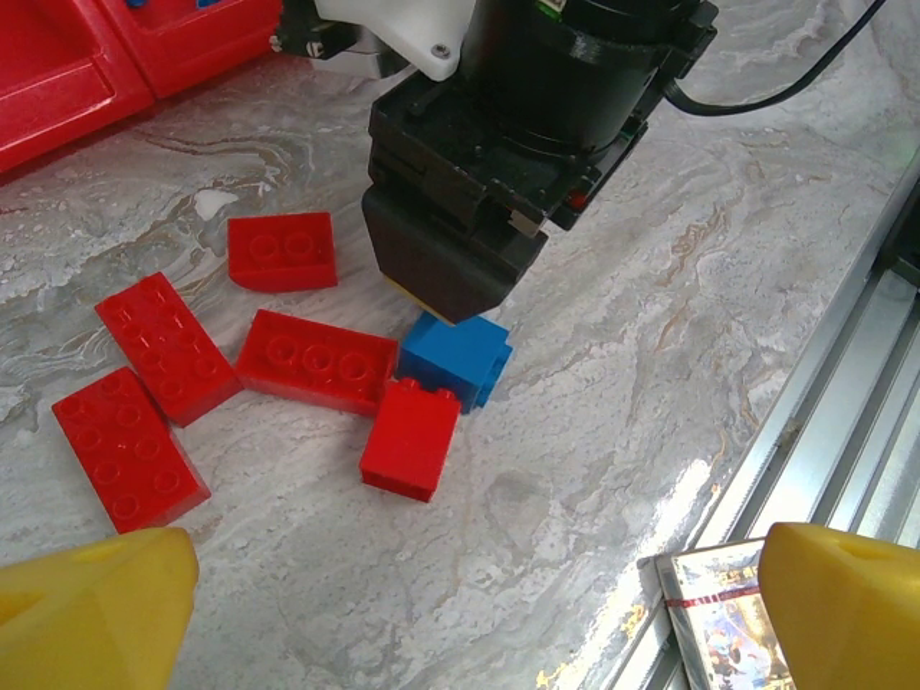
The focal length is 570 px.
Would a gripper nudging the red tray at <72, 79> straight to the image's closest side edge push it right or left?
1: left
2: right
1
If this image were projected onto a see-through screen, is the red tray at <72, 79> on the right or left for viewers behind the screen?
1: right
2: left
1
